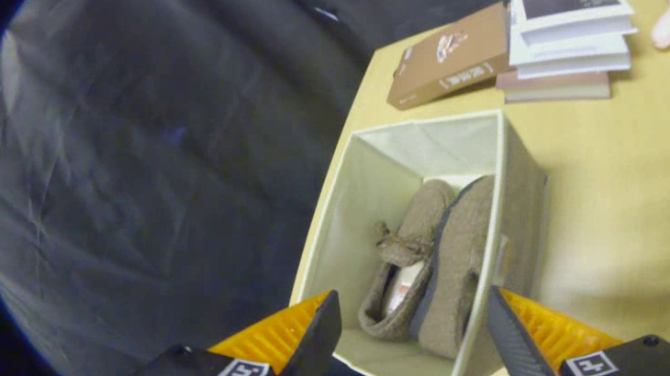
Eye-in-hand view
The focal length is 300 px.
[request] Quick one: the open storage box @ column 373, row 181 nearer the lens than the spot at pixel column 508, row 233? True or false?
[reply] false
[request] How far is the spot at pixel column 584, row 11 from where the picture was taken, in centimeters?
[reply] 21.9 cm
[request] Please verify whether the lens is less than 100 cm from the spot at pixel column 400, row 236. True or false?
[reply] true
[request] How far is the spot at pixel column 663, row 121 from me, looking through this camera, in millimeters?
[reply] 189 mm
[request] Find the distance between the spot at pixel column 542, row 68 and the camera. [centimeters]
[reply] 30.7 cm
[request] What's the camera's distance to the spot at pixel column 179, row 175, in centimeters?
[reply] 66.8 cm
